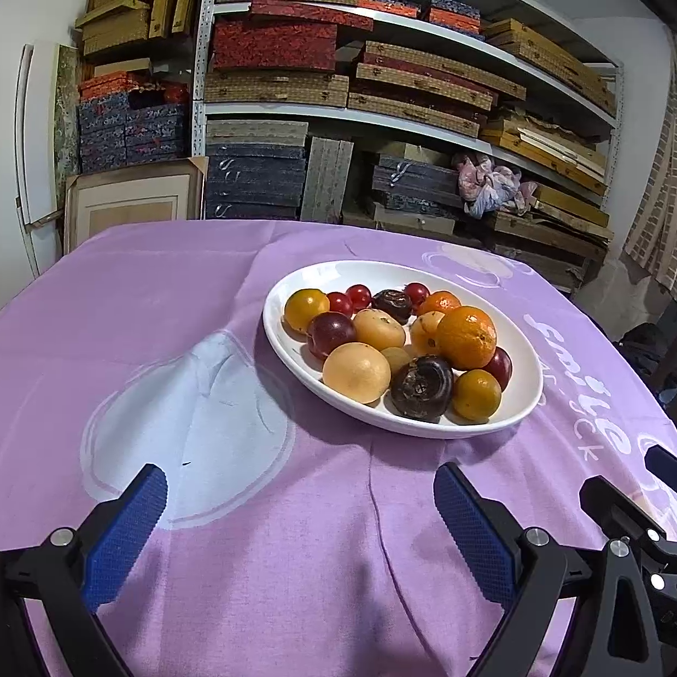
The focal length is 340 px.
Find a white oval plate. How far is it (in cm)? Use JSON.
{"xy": [525, 377], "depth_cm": 25.4}
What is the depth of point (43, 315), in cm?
31.9
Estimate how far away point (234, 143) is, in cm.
107.4
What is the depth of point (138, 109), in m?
1.00
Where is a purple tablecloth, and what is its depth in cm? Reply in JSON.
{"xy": [81, 355], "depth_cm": 26.9}
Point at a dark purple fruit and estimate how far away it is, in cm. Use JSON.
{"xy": [421, 386], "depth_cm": 22.2}
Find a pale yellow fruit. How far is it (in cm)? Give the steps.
Position in the image: (356, 372)
Opposite edges: (329, 355), (388, 388)
Span in the image = √((388 − 329)² + (388 − 355)²) = 68 px
Physical span ≈ 4.6 cm
Depth = focal length × physical span / span in the image = 340 × 4.6 / 68 = 23.0 cm
